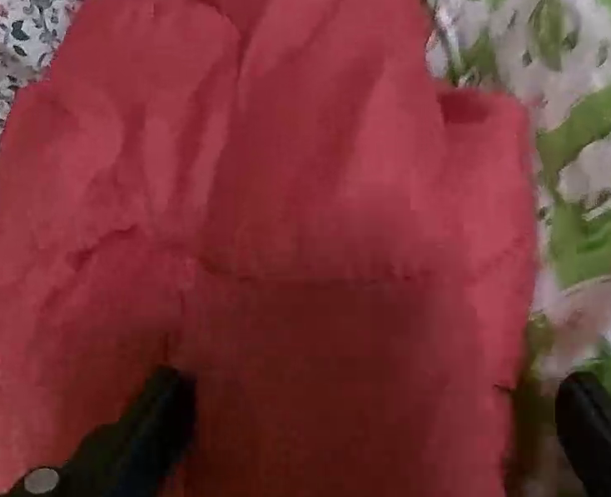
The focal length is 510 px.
### Looking at this photo, what's the depth of point <177, 47>? Roughly is fine.
6 in

### What is the true 3D distance from point <206, 480> to point <177, 47>? Roughly is fine.
5 in

### Need to know if point <559, 228> is further from the camera than point <603, 363>. Write 1 for yes and 0 for no.
1

### What distance separates point <570, 60> from the camera? Roughly is fine.
5 in

### What's the camera's distance to point <206, 480>? Roughly is fine.
4 in

